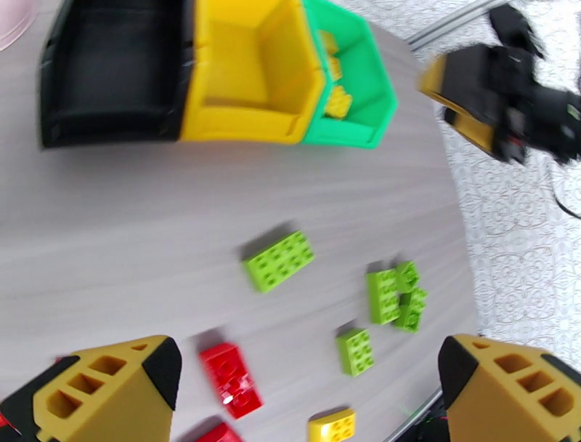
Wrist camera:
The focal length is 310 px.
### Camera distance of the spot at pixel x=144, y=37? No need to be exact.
Roughly 24 centimetres.

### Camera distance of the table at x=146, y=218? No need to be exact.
Roughly 22 centimetres.

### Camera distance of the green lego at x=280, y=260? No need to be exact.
Roughly 27 centimetres.

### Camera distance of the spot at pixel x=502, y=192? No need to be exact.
Roughly 55 centimetres.

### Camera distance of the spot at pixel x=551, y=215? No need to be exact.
Roughly 46 centimetres.

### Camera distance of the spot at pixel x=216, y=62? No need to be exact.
Roughly 28 centimetres.

